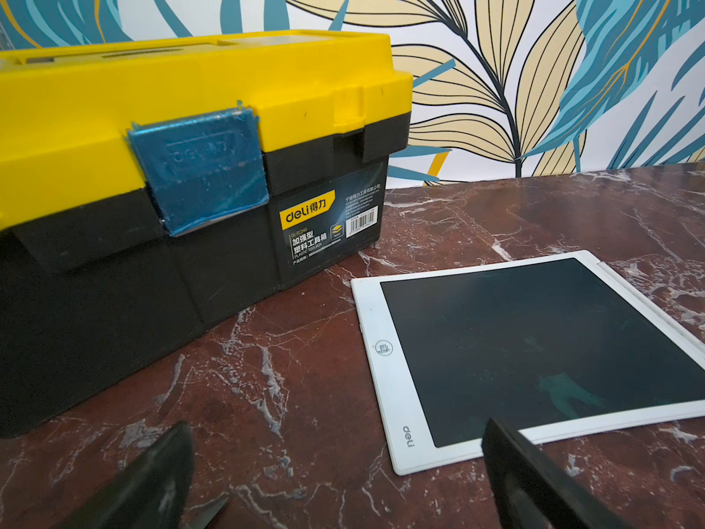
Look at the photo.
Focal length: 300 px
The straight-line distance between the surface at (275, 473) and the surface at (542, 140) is 0.551 meters.
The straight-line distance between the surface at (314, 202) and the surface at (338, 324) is 0.097 meters.
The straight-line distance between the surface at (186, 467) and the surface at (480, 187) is 0.456 meters.
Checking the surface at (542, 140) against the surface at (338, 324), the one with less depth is the surface at (338, 324).
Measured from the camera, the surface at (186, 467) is 0.089 meters away.
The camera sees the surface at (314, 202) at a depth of 0.241 meters.
